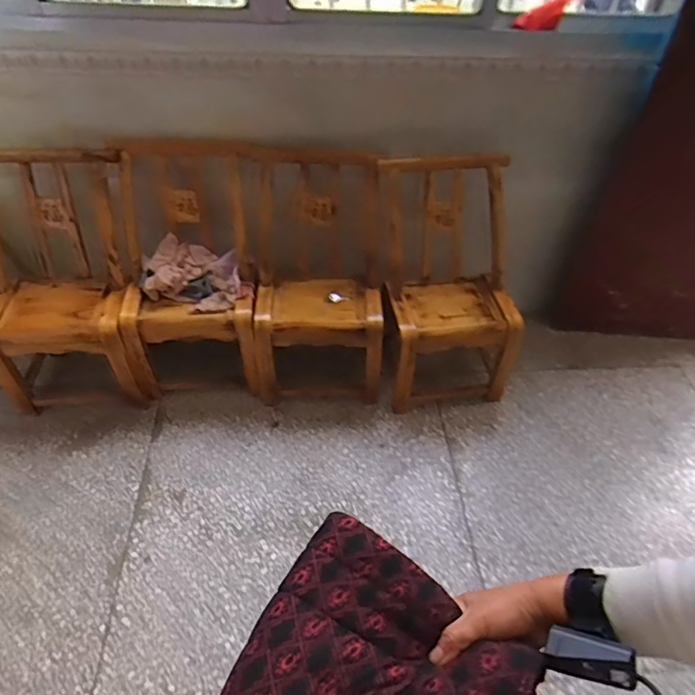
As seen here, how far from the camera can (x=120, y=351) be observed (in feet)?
5.074

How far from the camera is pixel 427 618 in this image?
0.480 m

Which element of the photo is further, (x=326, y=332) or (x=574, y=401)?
(x=574, y=401)

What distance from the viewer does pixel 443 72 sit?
1486 millimetres

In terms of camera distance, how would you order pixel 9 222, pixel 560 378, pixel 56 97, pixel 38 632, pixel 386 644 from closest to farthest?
pixel 386 644, pixel 38 632, pixel 56 97, pixel 9 222, pixel 560 378

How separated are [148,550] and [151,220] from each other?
3.140 ft

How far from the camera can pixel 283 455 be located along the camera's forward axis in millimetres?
1626

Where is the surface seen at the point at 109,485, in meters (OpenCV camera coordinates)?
(-0.706, 0.412, 1.538)

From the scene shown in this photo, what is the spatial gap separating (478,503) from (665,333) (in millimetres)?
1283

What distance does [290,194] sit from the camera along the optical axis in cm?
158.5

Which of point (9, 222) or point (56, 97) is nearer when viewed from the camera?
point (56, 97)

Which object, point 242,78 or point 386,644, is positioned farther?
point 242,78

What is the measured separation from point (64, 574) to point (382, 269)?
1233mm

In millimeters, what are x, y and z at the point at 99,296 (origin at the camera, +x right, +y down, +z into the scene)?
(-754, -153, 1591)

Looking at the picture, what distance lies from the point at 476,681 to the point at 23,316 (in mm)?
1548

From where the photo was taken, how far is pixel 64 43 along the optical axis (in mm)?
1358

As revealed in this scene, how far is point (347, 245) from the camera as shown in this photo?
1.637m

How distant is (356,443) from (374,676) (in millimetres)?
1224

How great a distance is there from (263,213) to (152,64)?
1.537 feet

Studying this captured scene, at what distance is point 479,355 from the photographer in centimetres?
188.7

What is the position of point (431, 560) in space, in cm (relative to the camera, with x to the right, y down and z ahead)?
(23.1, 58.7, 139.8)

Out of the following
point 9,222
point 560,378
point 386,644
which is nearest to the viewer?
point 386,644

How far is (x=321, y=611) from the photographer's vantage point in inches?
18.67
